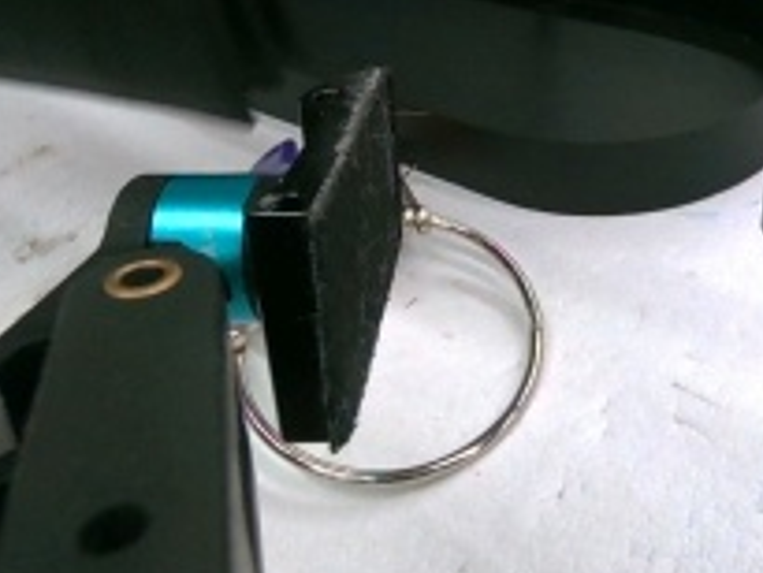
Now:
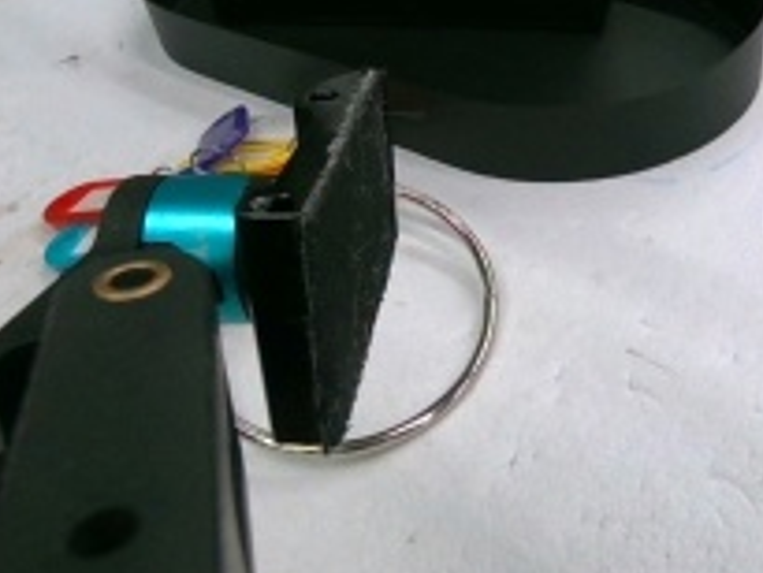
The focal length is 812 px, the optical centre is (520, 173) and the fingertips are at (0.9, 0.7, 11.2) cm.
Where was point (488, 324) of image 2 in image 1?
[534, 356]
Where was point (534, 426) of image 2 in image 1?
[581, 458]
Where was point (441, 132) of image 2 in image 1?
[481, 164]
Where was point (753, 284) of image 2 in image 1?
out of view
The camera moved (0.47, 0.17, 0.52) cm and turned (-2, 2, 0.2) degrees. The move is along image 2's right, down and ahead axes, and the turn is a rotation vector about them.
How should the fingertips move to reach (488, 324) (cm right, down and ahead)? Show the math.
Match in image 1: (534, 356)
Lens distortion: small
Corrected for the turn = (534, 356) rotated by (2, -2, -0.2) degrees = (506, 326)
Shift in x = 506 - 488 = 18 px
Pixels from centre = 506 - 520 = -14 px
Depth = (focal length * move right - pixels from centre * move ahead) / shift = (812 * 0.47 - (-14) * 0.52) / 18 = (381.64 - (-7.28)) / 18 = 388.92 / 18 = 21.6 cm
Right of the camera = (x - centre x) * depth / focal length = (488 - 520) * 21.6 / 812 = -0.9 cm
Down from the camera = (y - centre y) * depth / focal length = (324 - 173) * 21.6 / 812 = 4.0 cm
Offset = (right, down, depth) - fingertips = (-0.9, 4.0, 21.6) - (0.9, 0.7, 11.2) = (-1.8, 3.3, 10.4) cm
Is that point where the fingertips would close? no
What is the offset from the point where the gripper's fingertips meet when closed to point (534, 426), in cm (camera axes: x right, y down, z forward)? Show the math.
Match in image 1: (581, 458)
Lens distortion: small
Corrected for the turn = (581, 458) rotated by (2, -2, -0.2) degrees = (553, 426)
Shift in x = 553 - 534 = 19 px
Pixels from centre = 553 - 520 = 33 px
Depth = (focal length * move right - pixels from centre * move ahead) / shift = (812 * 0.47 - 33 * 0.52) / 19 = (381.64 - 17.16) / 19 = 364.48 / 19 = 19.2 cm
Right of the camera = (x - centre x) * depth / focal length = (534 - 520) * 19.2 / 812 = 0.3 cm
Down from the camera = (y - centre y) * depth / focal length = (426 - 173) * 19.2 / 812 = 6.0 cm
Offset = (right, down, depth) - fingertips = (0.3, 6.0, 19.2) - (0.9, 0.7, 11.2) = (-0.6, 5.3, 8.0) cm
Is that point where the fingertips would close? no
